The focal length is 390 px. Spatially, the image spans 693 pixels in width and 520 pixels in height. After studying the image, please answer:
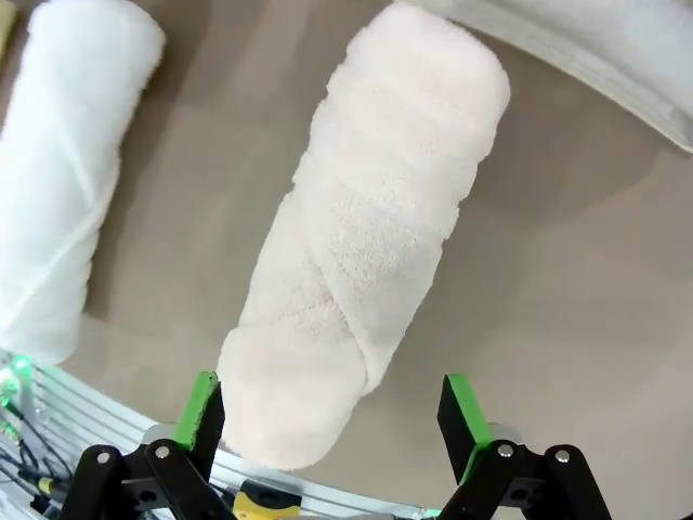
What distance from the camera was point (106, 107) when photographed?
0.157 meters

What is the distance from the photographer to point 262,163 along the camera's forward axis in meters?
0.201

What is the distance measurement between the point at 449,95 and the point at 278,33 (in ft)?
0.366

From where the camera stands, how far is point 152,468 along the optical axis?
0.256ft

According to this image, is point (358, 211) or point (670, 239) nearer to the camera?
point (358, 211)

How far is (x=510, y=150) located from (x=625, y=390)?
0.186 meters

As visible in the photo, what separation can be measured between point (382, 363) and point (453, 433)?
0.061 m

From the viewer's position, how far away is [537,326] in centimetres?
21.0

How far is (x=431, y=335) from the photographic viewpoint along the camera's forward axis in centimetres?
21.9

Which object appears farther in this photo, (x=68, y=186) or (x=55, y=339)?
(x=55, y=339)

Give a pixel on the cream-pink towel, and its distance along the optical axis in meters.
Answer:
(368,237), 0.141 meters

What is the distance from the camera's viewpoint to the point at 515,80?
0.174 meters

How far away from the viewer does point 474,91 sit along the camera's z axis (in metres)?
0.126

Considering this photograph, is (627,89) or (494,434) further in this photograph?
(627,89)

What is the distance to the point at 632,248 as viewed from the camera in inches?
7.48

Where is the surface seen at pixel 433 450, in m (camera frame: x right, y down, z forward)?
(0.058, 0.124, 0.243)

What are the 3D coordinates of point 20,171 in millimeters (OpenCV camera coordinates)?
(-163, -48, 142)

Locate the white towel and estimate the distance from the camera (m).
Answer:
(60, 183), 0.156 m

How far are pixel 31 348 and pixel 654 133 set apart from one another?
0.397m
